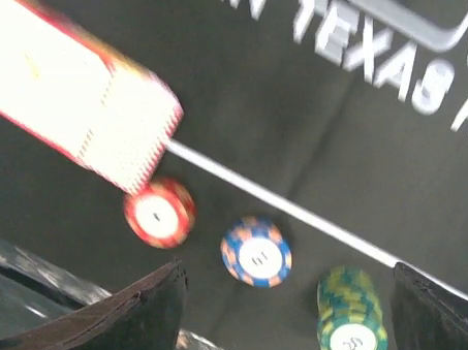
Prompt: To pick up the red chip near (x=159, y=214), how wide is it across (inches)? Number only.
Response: 1.7

